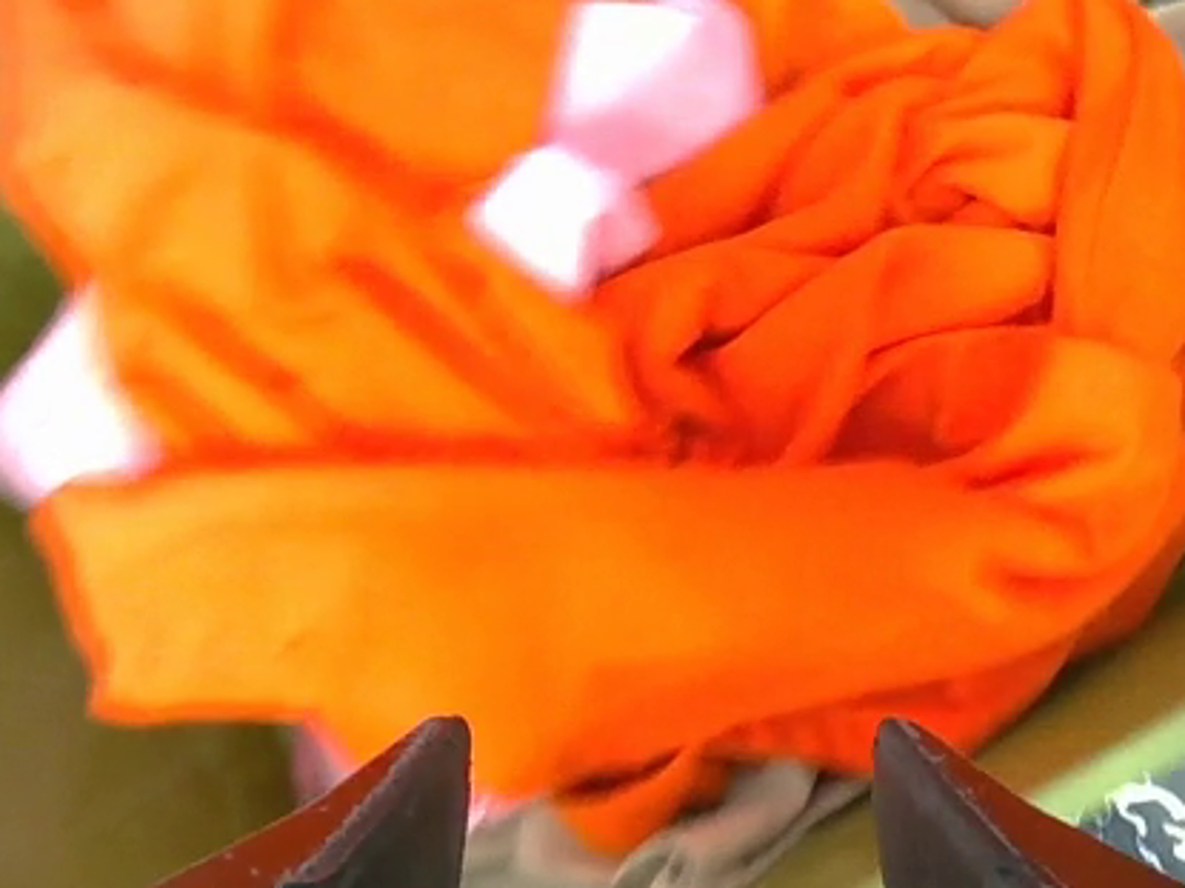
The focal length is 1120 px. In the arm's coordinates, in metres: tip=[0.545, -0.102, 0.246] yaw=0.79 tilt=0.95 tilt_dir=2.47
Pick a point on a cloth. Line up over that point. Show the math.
Cloth: at (869, 458)
Where the gripper would land: (737, 721)
Offset right in the image: about 0.029 m
Offset up in the image: about 0.056 m
Image right, in the arm's axes = (cos(yaw), sin(yaw)) = (cos(0.79), sin(0.79)) = (0.704, 0.710)
Image up, in the arm's axes = (-sin(yaw), cos(yaw)) = (-0.710, 0.704)
Move = offset right * image right + offset up * image up = 0.029 * (0.704, 0.710) + 0.056 * (-0.710, 0.704) = (-0.019, 0.060) m
New position = tip + move = (0.545, -0.102) + (-0.019, 0.060) = (0.526, -0.042) m
Distance to move = sqrt((-0.019)^2 + 0.060^2) = 0.063 m
Lined up before moving (within 0.02 m)? 0.063 >= 0.02, so no
